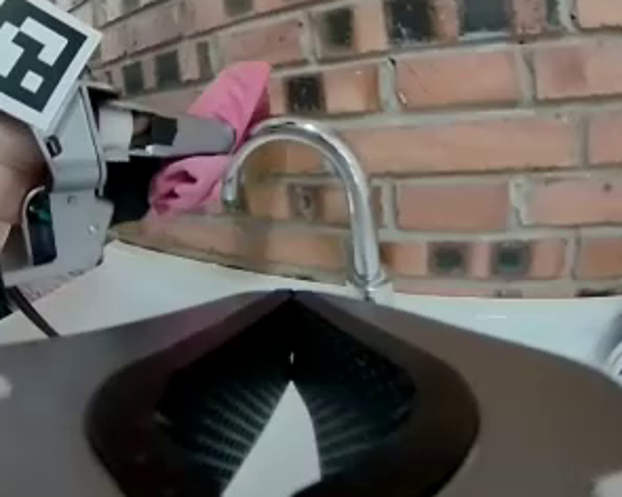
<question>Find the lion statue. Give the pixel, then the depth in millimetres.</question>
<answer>This photo doesn't show any lion statue.</answer>
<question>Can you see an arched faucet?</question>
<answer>Yes</answer>
